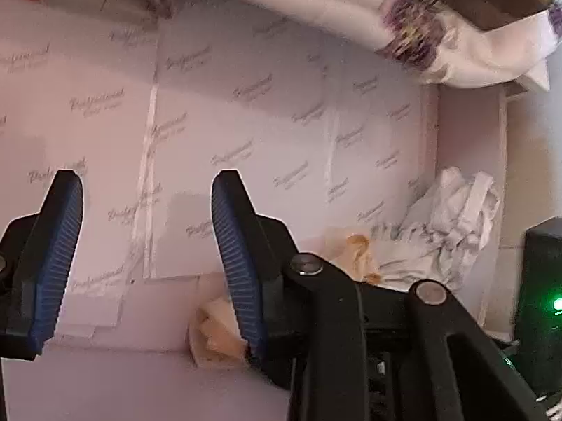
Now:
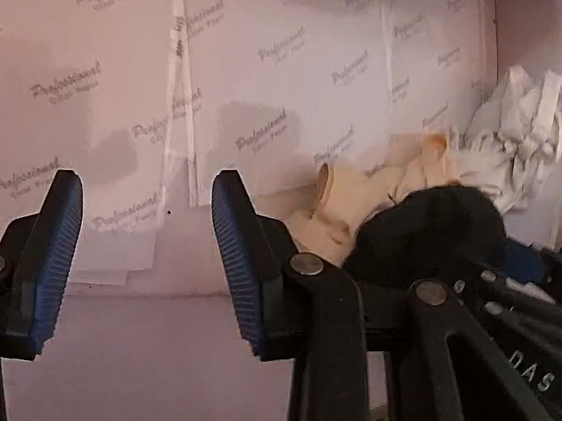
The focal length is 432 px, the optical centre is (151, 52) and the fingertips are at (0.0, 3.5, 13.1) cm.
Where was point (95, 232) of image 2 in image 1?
[71, 292]
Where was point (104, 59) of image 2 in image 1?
[89, 155]
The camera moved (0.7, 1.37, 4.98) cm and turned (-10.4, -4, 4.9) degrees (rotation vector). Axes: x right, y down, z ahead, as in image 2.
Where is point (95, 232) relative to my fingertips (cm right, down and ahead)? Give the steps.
In image 1: (71, 292)
Lens distortion: too large to triangulate
Estimated depth ≈ 19.0 cm
Right of the camera ≈ -2.6 cm
Down from the camera ≈ 8.5 cm
From the fingertips = (right, down, depth) - fingertips = (-2.6, 8.5, 19.0) - (0.0, 3.5, 13.1) = (-2.6, 5.0, 5.9) cm
Between the fingers? no
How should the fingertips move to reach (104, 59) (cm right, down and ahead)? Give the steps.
In image 1: (89, 155)
Lens distortion: small
Corrected for the turn = (89, 155) rotated by (10.4, 4, -4.9) degrees = (126, 78)
Disparity in x = 126 - 104 = 22 px
Pixels from centre = 126 - 151 = -25 px
Depth = (focal length * move right - pixels from centre * move ahead) / disparity = (432 * 0.7 - (-25) * 4.98) / 22 = (302.4 - (-124.5)) / 22 = 426.9 / 22 = 19.4 cm
Right of the camera = (x - centre x) * depth / focal length = (104 - 151) * 19.4 / 432 = -2.1 cm
Down from the camera = (y - centre y) * depth / focal length = (59 - 52) * 19.4 / 432 = 0.3 cm
From the fingertips = (right, down, depth) - fingertips = (-2.1, 0.3, 19.4) - (0.0, 3.5, 13.1) = (-2.1, -3.2, 6.3) cm
Between the fingers? no
